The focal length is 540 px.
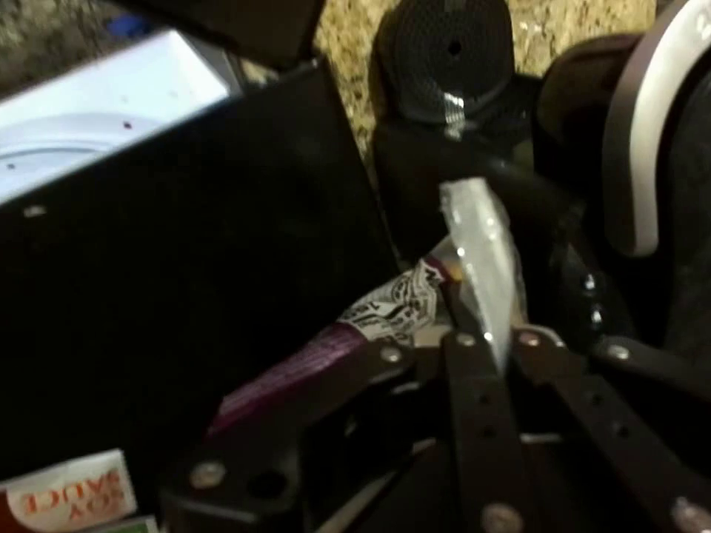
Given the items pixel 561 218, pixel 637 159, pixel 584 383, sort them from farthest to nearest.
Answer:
pixel 561 218, pixel 637 159, pixel 584 383

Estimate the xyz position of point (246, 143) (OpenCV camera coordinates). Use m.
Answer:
(-0.036, -0.041, 0.180)

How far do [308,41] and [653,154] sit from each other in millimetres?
164

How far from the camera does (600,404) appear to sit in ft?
0.31

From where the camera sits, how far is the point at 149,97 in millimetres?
383

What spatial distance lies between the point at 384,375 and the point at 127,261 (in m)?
0.11

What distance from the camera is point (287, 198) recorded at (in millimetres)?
193

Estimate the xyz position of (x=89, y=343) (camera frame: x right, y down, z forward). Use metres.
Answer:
(-0.092, 0.027, 0.192)

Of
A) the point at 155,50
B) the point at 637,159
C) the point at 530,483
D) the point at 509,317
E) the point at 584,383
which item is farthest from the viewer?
the point at 155,50

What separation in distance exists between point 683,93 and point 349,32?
0.30 metres

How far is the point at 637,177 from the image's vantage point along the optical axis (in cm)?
24.4

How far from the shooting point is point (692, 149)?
0.783ft

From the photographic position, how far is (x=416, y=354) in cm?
12.2

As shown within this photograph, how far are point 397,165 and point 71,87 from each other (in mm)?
253

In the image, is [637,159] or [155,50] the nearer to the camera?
[637,159]

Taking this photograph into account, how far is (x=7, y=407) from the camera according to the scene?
0.19 metres

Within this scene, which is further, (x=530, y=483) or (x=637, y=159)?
(x=637, y=159)

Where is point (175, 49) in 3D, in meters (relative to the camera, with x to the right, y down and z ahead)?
(-0.123, -0.148, 0.376)

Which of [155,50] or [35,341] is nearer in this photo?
[35,341]

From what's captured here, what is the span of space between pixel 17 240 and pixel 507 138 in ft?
1.20

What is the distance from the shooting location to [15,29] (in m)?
0.39

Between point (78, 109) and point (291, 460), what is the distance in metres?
0.36

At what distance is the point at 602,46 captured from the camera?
1.081 ft
